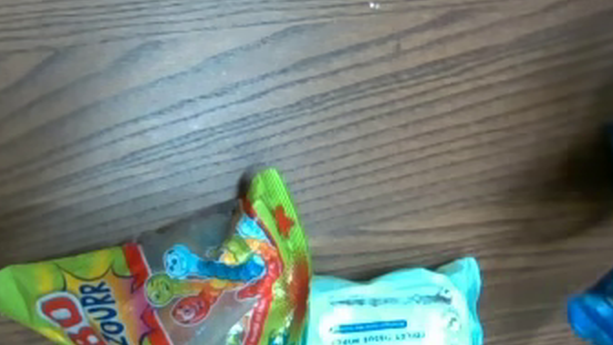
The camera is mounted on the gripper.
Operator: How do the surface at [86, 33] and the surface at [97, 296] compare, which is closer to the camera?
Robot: the surface at [97, 296]
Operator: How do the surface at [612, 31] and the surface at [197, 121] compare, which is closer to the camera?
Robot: the surface at [197, 121]
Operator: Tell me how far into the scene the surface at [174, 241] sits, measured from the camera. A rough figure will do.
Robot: 30 centimeters
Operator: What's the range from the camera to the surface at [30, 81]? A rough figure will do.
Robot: 30 centimeters
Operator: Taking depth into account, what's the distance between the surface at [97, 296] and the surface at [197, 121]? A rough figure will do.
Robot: 11 centimeters
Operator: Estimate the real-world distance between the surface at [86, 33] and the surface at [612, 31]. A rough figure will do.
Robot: 32 centimeters
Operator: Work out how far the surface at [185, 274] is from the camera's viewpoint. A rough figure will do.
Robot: 29 centimeters
